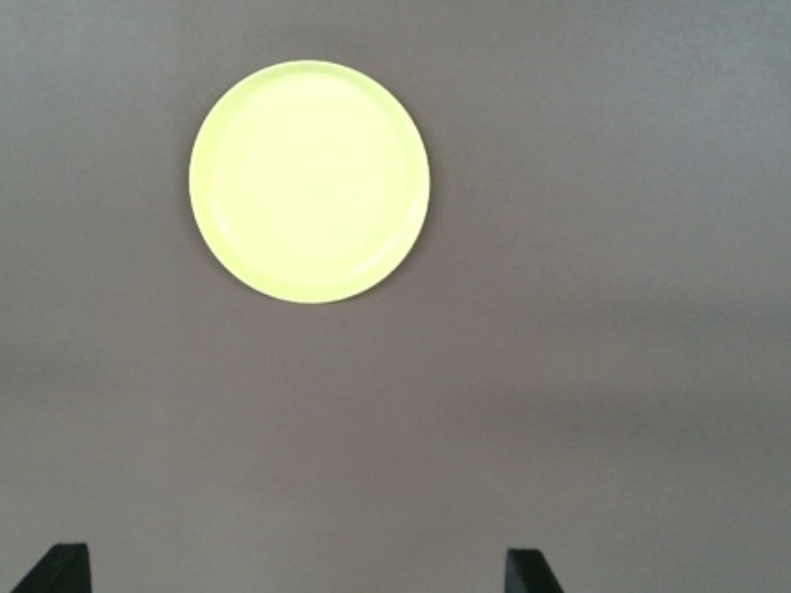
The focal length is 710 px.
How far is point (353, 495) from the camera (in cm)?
62.7
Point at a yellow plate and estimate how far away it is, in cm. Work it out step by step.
Position in the image: (308, 162)
Endpoints: (309, 60), (309, 302)
Size in pixels = 302 − 60 = 242 px
Actual size ≈ 18.5 cm
Depth = focal length × actual size ÷ size in pixels = 710 × 18.5 ÷ 242 = 54.3 cm
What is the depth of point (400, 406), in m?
0.603
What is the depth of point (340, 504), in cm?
63.0
